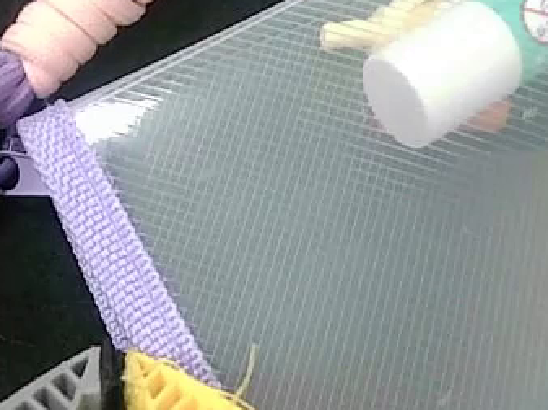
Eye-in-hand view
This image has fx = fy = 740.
Checking: how far is the point at (163, 44) from my camera right now? [mm] Digits only.
=> 168
what depth is the pouch at (369, 342) at
[mm] Digits only.
=> 155
Figure out the depth difference between the point at (526, 314) and the closer point at (88, 243)
[mm] Digits only.
=> 26
How far is the point at (316, 375) from me, looking through this camera? [mm] Digits only.
=> 151
Estimate how far from the lens the point at (459, 261) is. [mm] Digits only.
=> 164
